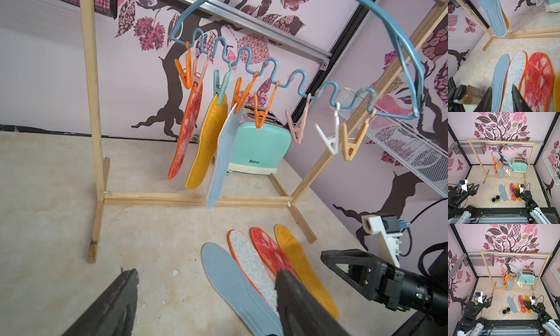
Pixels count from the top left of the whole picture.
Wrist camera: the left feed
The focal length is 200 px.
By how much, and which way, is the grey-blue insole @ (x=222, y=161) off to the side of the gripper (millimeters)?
right by 43 millimeters
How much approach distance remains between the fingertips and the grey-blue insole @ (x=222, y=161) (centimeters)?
33 centimeters
